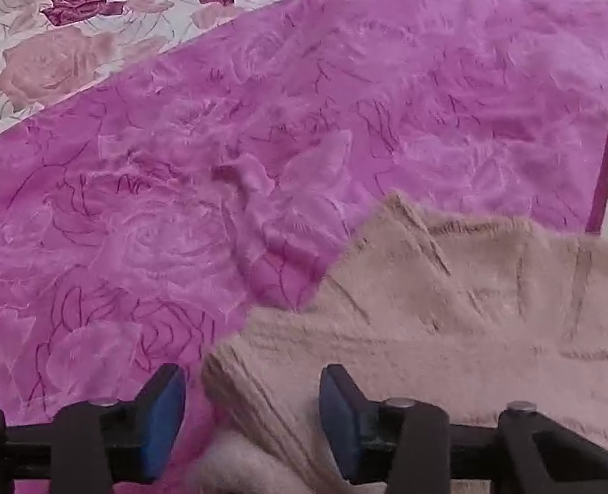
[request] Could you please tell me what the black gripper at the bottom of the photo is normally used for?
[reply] It is normally used for grasping and holding objects.
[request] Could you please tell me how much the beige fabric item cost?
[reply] I can't tell its price from the photo.
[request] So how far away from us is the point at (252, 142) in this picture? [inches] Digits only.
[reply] 13.4
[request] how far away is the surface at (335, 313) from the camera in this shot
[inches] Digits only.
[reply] 8.0
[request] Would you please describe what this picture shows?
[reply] A black gripper is positioned over a crumpled beige fabric item lying on a purple rose-patterned cloth, with another floral fabric in the top left corner.
